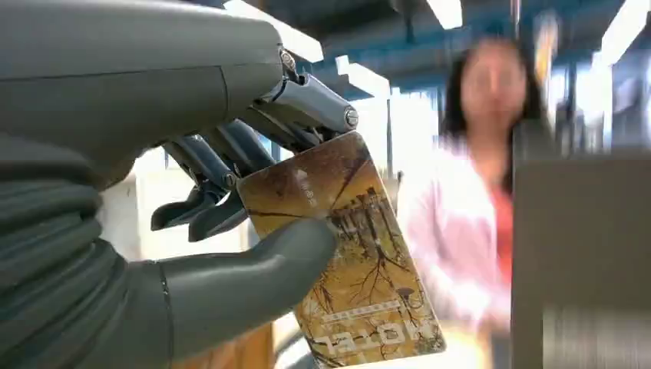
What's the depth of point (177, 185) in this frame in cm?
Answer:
52.3 cm, roughly.
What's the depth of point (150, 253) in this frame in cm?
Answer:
48.6 cm, roughly.
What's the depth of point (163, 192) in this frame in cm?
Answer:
50.6 cm, roughly.
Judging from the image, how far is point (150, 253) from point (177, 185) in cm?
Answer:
roughly 11.0 cm
